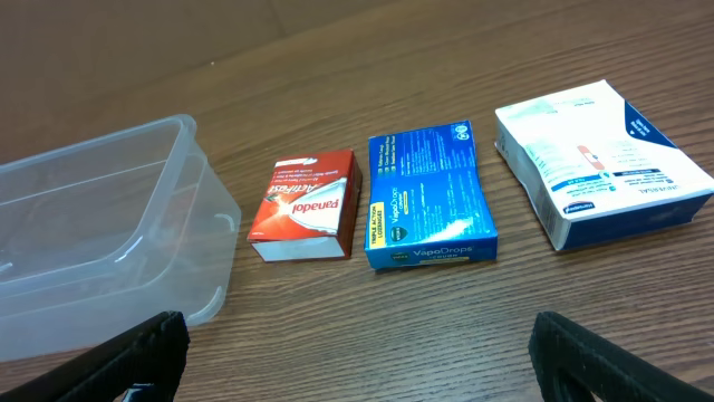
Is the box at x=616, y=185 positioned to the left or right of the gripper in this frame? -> right
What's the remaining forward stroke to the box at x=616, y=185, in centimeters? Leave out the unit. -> 11.6
